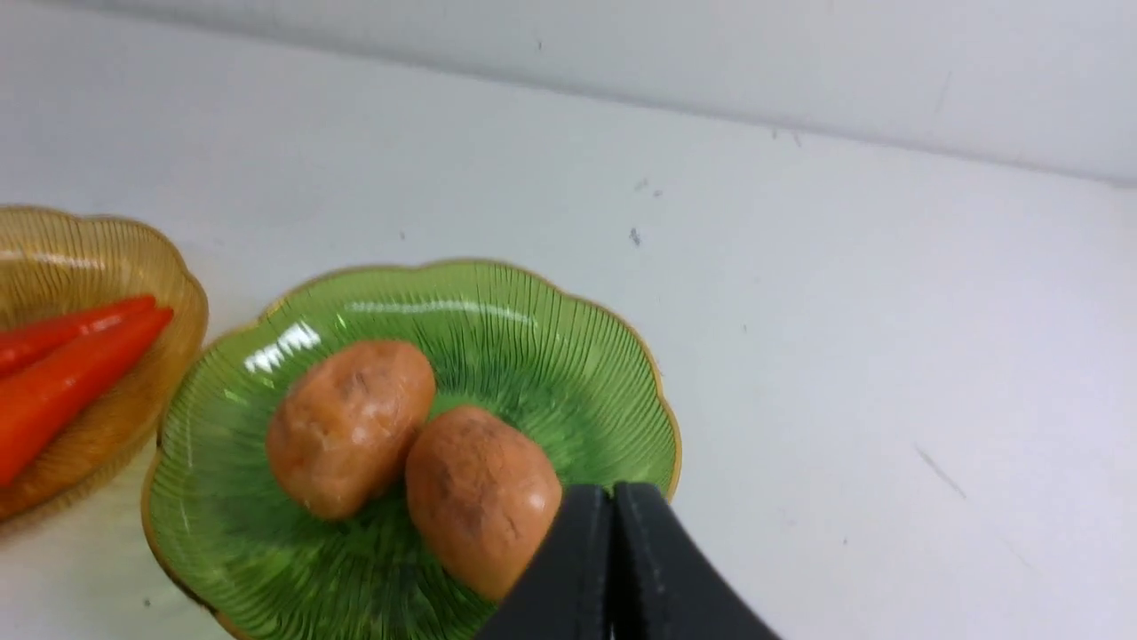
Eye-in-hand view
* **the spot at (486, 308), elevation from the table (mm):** 29
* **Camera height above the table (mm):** 345
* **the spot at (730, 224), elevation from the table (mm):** 0
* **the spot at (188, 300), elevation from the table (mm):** 33
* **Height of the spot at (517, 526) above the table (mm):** 60
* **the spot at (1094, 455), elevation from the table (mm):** 0
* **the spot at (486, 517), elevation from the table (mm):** 63
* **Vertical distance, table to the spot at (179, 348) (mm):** 20
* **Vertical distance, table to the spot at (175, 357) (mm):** 19
